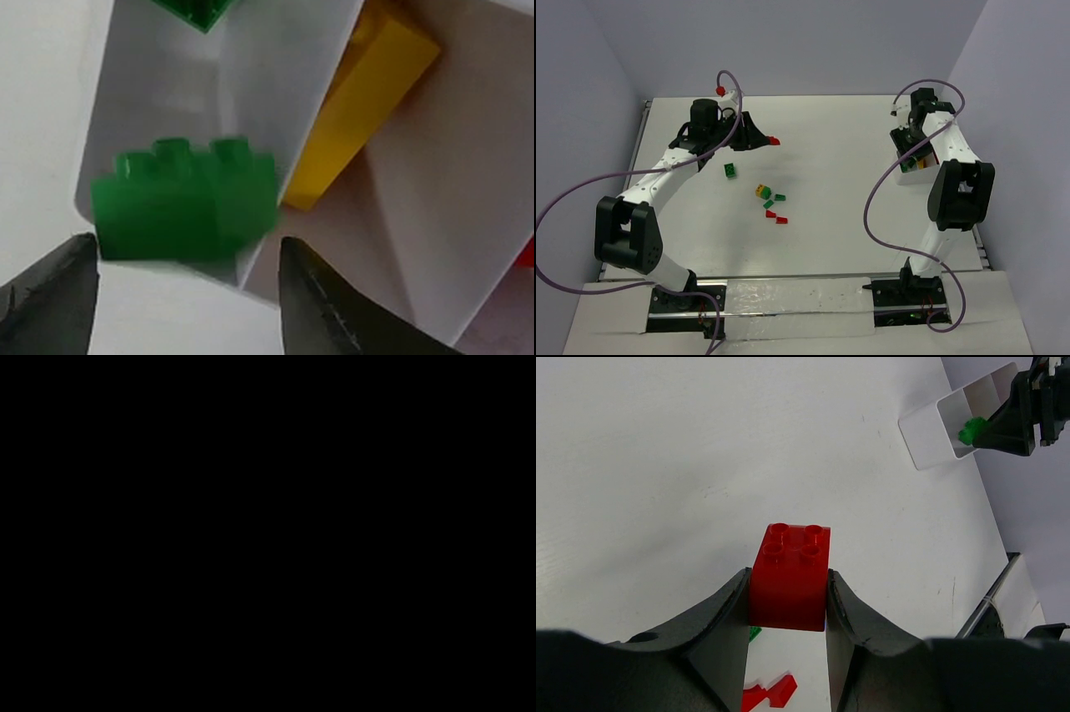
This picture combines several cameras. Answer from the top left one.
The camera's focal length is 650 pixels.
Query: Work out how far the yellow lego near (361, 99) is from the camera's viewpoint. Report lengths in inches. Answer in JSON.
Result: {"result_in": 7.2}
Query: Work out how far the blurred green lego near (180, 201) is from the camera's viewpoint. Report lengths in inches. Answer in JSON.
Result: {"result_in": 5.6}
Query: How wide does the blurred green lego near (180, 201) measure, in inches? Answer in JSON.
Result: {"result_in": 1.1}
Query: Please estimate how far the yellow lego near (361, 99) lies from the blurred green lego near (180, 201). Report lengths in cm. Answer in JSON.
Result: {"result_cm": 6.9}
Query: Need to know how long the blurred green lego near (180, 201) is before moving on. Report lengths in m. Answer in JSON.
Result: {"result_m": 0.042}
